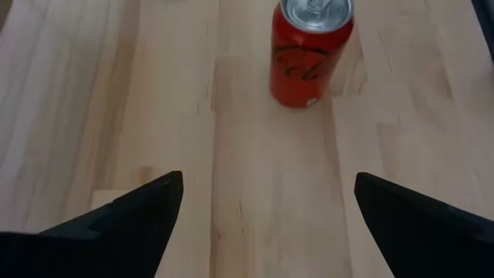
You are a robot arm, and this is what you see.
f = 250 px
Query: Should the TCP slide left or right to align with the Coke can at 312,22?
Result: right
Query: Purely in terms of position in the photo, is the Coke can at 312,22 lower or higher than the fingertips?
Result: higher
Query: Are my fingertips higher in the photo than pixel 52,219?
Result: yes
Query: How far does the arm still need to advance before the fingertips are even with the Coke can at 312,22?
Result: 109 mm
